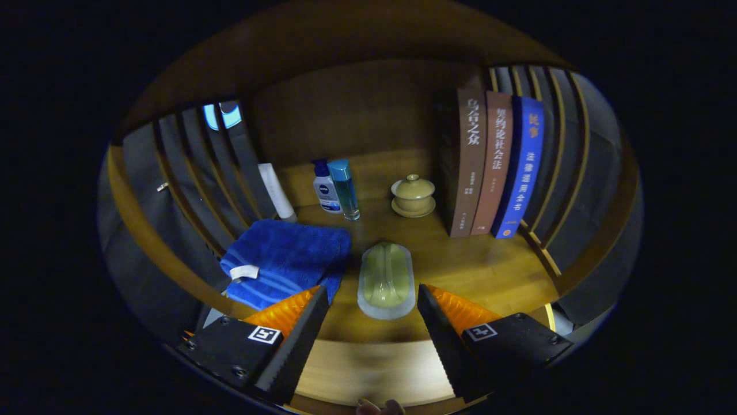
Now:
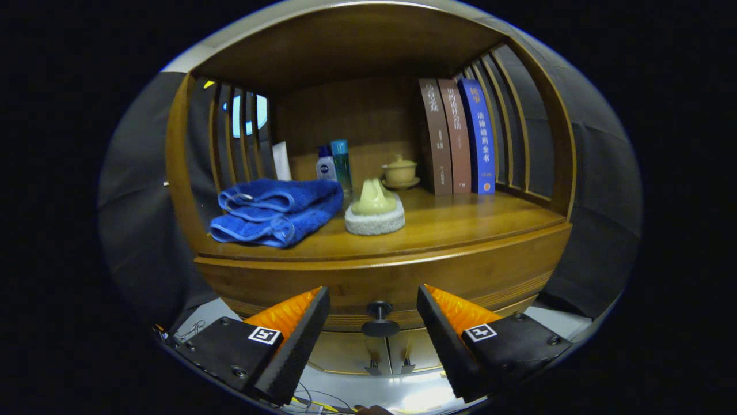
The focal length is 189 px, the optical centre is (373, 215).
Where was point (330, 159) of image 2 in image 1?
[330, 180]
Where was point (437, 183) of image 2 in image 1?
[455, 227]
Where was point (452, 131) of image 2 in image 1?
[488, 171]
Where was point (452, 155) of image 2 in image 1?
[479, 200]
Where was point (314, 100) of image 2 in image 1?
[299, 93]
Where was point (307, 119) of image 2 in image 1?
[294, 120]
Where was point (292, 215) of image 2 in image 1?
hidden
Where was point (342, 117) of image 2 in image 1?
[339, 117]
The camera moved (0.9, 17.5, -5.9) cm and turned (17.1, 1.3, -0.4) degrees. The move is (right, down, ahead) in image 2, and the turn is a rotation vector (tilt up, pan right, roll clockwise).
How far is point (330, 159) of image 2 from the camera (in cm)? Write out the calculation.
Match in image 1: (330, 180)
Lens distortion: too large to triangulate
Estimated depth ≈ 41.5 cm
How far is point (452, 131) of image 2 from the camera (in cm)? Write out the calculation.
Match in image 1: (488, 171)
Lens distortion: too large to triangulate
Estimated depth ≈ 29.0 cm
